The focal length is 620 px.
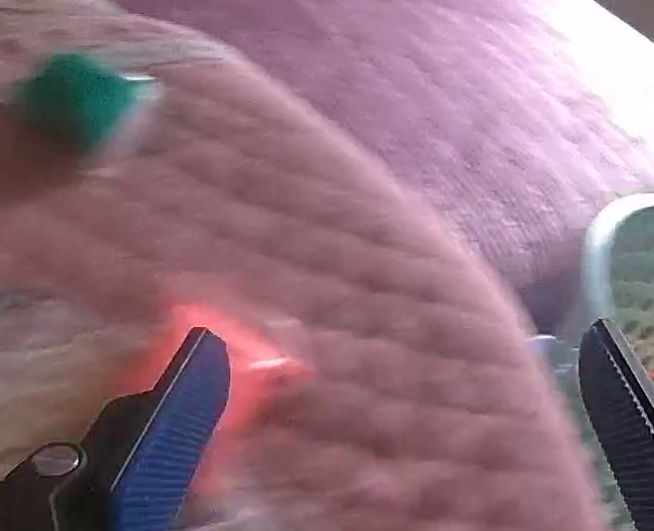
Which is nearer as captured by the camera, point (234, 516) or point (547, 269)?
point (234, 516)

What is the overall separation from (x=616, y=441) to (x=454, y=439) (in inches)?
4.55

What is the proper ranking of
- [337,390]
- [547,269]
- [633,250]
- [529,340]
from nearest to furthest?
[337,390], [529,340], [633,250], [547,269]

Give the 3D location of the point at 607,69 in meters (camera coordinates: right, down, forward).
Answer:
(0.499, -0.344, 0.985)

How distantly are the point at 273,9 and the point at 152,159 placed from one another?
622 mm

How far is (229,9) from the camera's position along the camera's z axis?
0.78m

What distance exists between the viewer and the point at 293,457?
19.7cm

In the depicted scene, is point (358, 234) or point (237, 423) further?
point (358, 234)

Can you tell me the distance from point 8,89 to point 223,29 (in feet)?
1.69

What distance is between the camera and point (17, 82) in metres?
0.27

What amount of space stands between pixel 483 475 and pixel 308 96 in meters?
0.55

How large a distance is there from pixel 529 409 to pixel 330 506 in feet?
0.29

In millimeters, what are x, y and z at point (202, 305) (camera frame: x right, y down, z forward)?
(-46, 15, 226)

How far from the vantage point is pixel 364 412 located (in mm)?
213

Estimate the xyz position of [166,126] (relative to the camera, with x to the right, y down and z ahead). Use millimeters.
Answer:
(-76, -63, 278)

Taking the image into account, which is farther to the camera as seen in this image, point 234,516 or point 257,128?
point 257,128

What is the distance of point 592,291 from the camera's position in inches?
12.38

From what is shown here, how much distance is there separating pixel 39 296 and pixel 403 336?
0.14m

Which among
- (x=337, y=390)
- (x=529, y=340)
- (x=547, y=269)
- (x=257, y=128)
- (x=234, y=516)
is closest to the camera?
(x=234, y=516)

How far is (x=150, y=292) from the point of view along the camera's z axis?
0.22m

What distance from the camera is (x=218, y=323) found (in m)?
0.22

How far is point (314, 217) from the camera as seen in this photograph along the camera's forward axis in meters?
0.27

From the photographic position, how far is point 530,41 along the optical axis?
0.97 m
